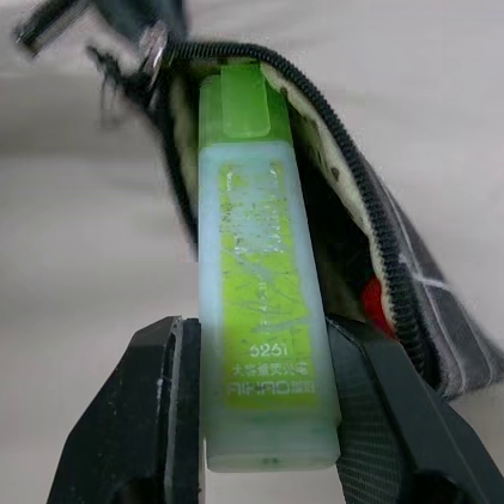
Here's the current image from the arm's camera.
**Question:** Test: the stubby light-green highlighter @ x=268, y=392 width greater than 1 cm?
Options: No | Yes
**Answer:** Yes

**Question:** Find the depth of the stubby light-green highlighter @ x=268, y=392.
Options: 13.1 cm | 21.5 cm | 8.0 cm | 35.3 cm
**Answer:** 8.0 cm

